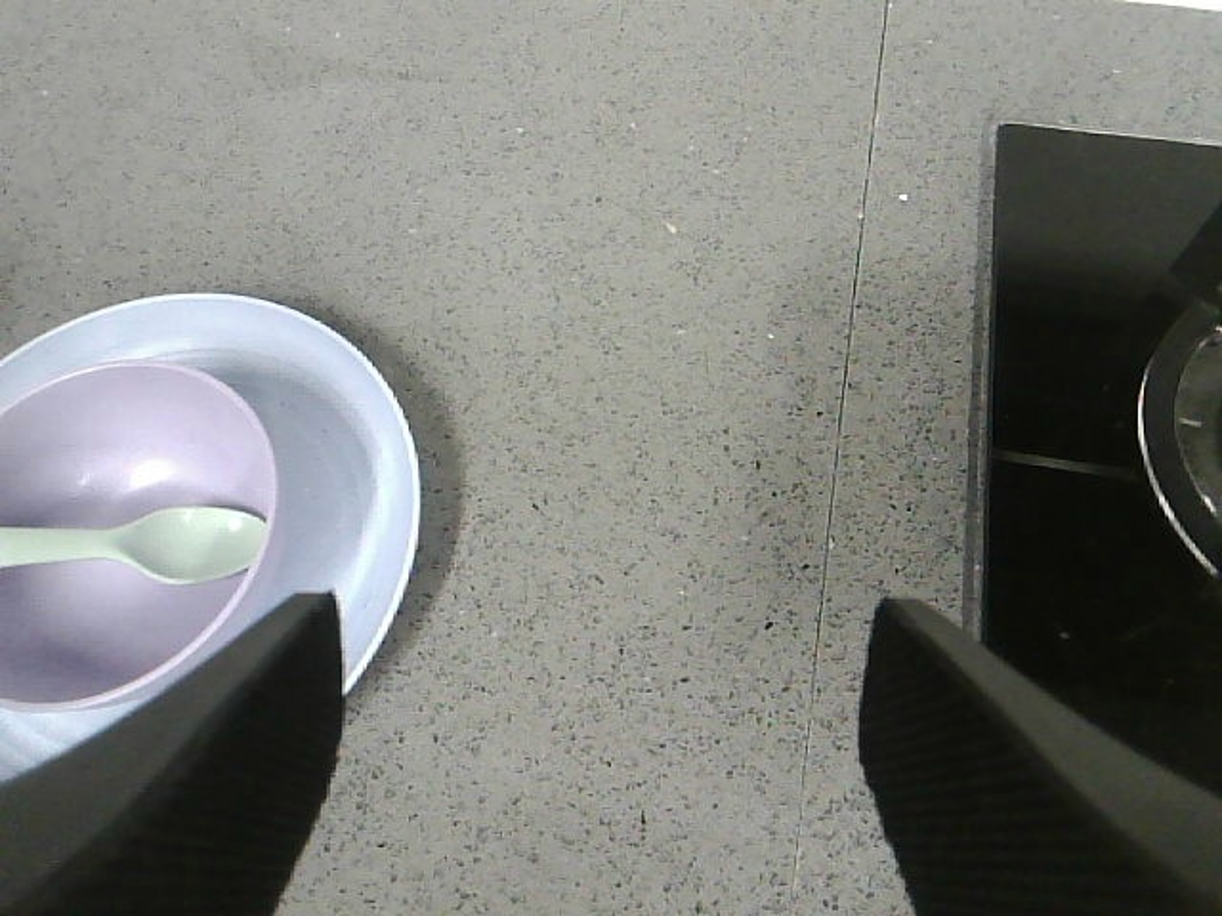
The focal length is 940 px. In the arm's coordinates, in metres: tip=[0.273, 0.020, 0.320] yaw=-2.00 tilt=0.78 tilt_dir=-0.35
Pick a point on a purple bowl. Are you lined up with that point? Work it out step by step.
Purple bowl: at (111, 443)
Going straight down, the gripper lands at: (650, 781)
Gap right in the picture ≈ -0.232 m
Gap up in the picture ≈ 0.137 m
Picture right, in the arm's axes = (cos(yaw), sin(yaw)) = (cos(-2.00), sin(-2.00)) = (-0.416, -0.909)
Picture up, in the arm's axes = (-sin(yaw), cos(yaw)) = (0.909, -0.416)
Move = gap right · picture right + gap up · picture up = -0.232 · (-0.416, -0.909) + 0.137 · (0.909, -0.416) = (0.221, 0.154) m
New position = tip + move = (0.273, 0.020) + (0.221, 0.154) = (0.494, 0.174) m
Distance to move = √(0.221² + 0.154²) = 0.269 m
Lined up (within 0.02 m)? 0.269 ≥ 0.02, so no
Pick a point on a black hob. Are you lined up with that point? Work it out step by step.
Black hob: at (1100, 605)
Going straight down, the gripper lands at: (650, 781)
Gap right in the picture ≈ 0.172 m
Gap up in the picture ≈ 0.066 m
Picture right, in the arm's axes = (cos(yaw), sin(yaw)) = (cos(-2.00), sin(-2.00)) = (-0.416, -0.909)
Picture up, in the arm's axes = (-sin(yaw), cos(yaw)) = (0.909, -0.416)
Move = gap right · picture right + gap up · picture up = 0.172 · (-0.416, -0.909) + 0.066 · (0.909, -0.416) = (-0.012, -0.184) m
New position = tip + move = (0.273, 0.020) + (-0.012, -0.184) = (0.261, -0.164) m
Distance to move = √((-0.012)² + (-0.184)²) = 0.184 m
Lined up (within 0.02 m)? 0.184 ≥ 0.02, so no
